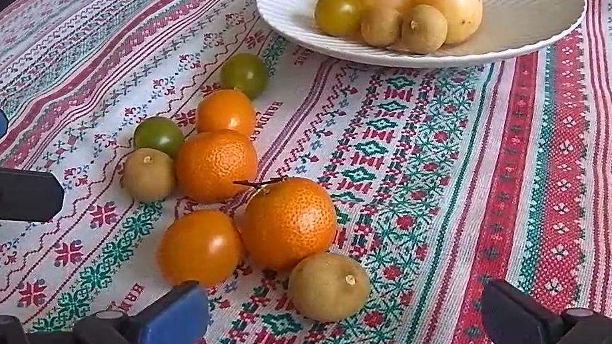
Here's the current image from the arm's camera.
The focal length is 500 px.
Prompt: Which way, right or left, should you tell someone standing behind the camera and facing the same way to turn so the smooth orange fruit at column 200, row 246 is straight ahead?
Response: Left

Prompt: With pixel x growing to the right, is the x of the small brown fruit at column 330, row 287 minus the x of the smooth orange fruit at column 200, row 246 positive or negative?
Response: Positive

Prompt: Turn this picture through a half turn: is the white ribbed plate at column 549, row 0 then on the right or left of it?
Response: Left

